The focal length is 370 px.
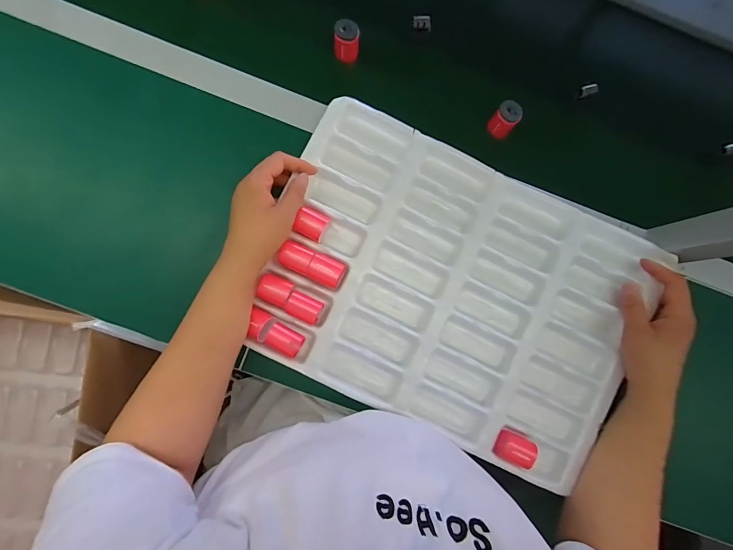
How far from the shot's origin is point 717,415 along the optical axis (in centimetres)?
58.2

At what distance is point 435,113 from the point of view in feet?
3.63

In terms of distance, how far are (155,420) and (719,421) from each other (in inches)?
30.86

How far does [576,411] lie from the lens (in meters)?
0.44

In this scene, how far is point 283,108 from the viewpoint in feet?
1.53

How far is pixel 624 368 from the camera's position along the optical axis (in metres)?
0.44

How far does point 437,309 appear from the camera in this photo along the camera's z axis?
441 millimetres

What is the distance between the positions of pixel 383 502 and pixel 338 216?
0.29m

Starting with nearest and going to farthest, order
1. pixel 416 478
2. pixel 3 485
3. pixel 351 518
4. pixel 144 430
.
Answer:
pixel 351 518 < pixel 416 478 < pixel 144 430 < pixel 3 485

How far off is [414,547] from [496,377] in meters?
0.25

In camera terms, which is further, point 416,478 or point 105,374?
point 105,374

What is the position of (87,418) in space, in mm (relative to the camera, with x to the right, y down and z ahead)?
(-289, 148, 387)

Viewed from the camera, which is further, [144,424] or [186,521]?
[144,424]

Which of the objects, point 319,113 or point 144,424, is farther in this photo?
point 319,113

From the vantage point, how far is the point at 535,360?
0.45 m

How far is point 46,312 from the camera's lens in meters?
0.40

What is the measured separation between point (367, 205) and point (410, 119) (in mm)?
841

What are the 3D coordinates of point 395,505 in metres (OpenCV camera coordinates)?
(0.019, 0.150, 0.243)

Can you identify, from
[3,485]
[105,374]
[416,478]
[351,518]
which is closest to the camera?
[351,518]

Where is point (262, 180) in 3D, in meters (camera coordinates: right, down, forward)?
(-0.110, -0.100, 0.395)

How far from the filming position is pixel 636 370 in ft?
1.42

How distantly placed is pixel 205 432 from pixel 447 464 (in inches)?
9.28

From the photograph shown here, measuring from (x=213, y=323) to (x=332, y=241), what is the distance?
0.17 m
